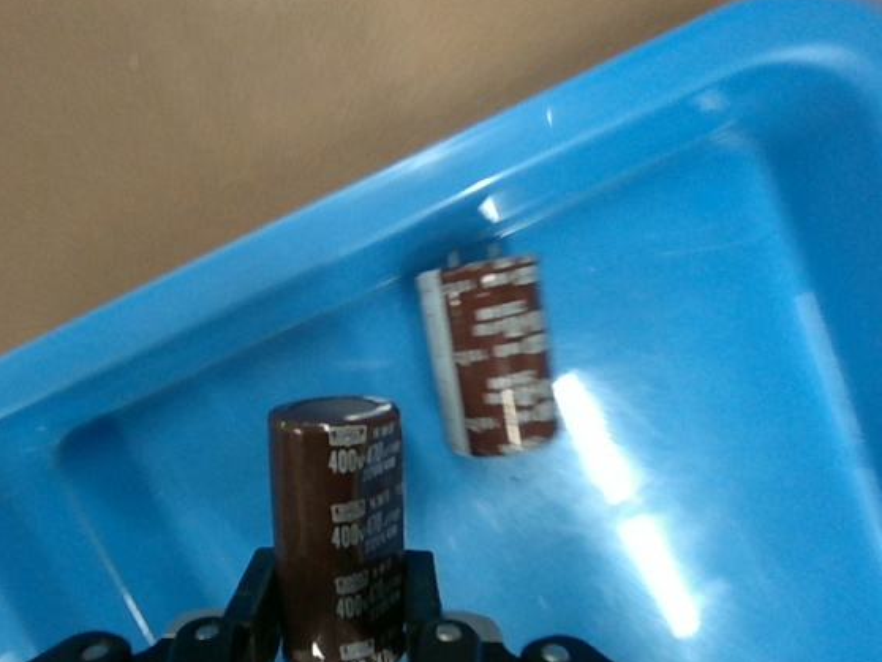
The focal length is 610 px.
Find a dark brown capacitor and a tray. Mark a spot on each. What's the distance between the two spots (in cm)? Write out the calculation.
Dark brown capacitor: pixel (340, 496), depth ≈ 12.7 cm
Tray: pixel (236, 250), depth ≈ 13.8 cm
Offset across the image ≈ 5.9 cm
Depth offset = 13.8 - 12.7 = 1.1 cm
Straight-line distance = √(offset across the image² + depth offset²) = √(5.9² + 1.1²) = 6.0 cm
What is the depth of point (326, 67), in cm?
16.3
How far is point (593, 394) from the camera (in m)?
0.171
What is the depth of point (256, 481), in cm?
18.0
